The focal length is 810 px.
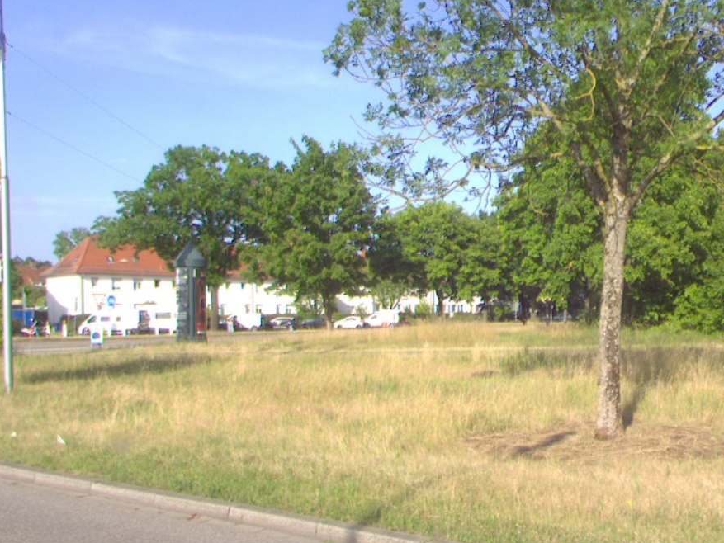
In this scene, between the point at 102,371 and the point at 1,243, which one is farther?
the point at 102,371

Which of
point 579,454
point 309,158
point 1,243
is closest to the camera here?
point 579,454

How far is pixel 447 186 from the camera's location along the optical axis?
12.5m

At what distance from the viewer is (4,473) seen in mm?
9279

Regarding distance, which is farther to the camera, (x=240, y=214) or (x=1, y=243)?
(x=240, y=214)

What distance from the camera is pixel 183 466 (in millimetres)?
8707

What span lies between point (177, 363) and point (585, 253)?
54.9ft

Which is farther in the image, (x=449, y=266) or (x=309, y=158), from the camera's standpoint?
(x=449, y=266)

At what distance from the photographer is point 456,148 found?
1218 centimetres

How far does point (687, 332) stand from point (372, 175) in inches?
813

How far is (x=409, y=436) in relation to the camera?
10.8 metres

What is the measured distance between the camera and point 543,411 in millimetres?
12794

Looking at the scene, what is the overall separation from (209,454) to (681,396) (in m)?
8.00

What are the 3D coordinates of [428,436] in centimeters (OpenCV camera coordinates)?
(86, 205, 1047)

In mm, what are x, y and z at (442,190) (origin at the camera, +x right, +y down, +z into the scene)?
(1355, -1294, 13465)

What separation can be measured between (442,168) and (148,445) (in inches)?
234

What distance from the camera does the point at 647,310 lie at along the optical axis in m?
33.9

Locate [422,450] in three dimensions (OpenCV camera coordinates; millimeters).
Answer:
(740, 2107, 9909)

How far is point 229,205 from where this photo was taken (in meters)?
61.4

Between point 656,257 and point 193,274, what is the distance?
79.5 feet

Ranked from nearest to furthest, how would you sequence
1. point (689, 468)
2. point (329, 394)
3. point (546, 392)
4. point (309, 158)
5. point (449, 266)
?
point (689, 468) < point (546, 392) < point (329, 394) < point (309, 158) < point (449, 266)

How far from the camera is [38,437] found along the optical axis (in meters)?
11.4

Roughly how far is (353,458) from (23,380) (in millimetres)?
14931
